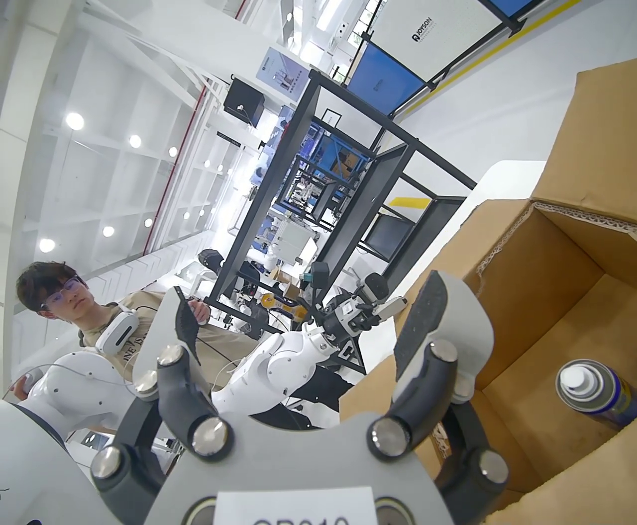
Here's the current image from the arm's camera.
nearest to cam (the spot at pixel (205, 44)|the spot at pixel (108, 307))	The spot at pixel (108, 307)
the spot at pixel (112, 411) camera range	419 millimeters
the spot at pixel (526, 437) depth (from camera)	258 millimeters
point-to-point distance the spot at pixel (526, 437)–the spot at pixel (250, 102)	3654 millimeters
more distant of the spot at pixel (250, 102) / the spot at pixel (158, 404)	The spot at pixel (250, 102)
the spot at pixel (154, 478) camera depth	60 millimeters
